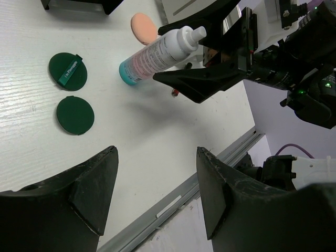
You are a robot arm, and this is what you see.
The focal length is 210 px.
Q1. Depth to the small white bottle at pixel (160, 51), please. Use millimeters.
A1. Around 280 millimeters.

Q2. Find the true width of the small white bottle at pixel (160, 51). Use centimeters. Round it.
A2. Around 4 centimeters.

